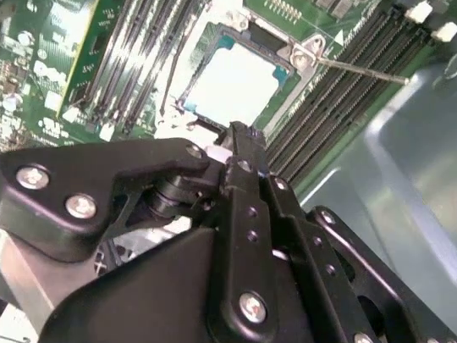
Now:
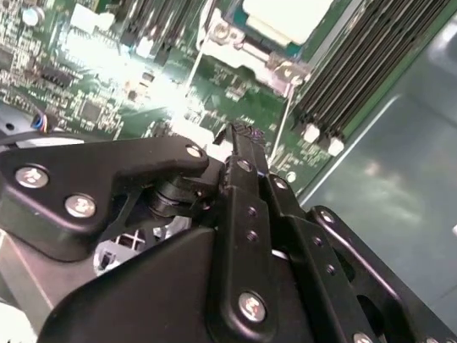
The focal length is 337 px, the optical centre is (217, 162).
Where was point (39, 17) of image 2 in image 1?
[17, 102]
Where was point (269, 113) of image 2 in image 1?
hidden
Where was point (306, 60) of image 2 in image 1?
hidden
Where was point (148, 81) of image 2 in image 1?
hidden
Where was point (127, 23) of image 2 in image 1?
[93, 107]
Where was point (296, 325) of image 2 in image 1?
on the gripper
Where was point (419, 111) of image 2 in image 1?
[349, 190]
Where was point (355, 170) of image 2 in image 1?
hidden
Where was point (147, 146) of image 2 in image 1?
on the gripper
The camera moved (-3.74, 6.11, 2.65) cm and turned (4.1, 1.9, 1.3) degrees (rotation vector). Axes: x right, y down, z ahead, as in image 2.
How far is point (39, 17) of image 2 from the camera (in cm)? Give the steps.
In image 1: (17, 102)
Lens distortion: small
Without the rotation = (17, 102) rotated by (-4.1, -1.9, -1.3) degrees = (3, 130)
Disparity in y = 130 - 17 = 113 px
Pixels from centre = 130 - 162 = -32 px
Depth = (focal length × move down - pixels from centre × move ahead) / disparity = (337 × 6.11 - (-32) × 2.65) / 113 = (2059.07 - (-84.8)) / 113 = 2143.87 / 113 = 19.0 cm
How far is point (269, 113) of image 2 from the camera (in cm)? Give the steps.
In image 1: hidden, so can't triangulate
Depth ≈ 22.4 cm
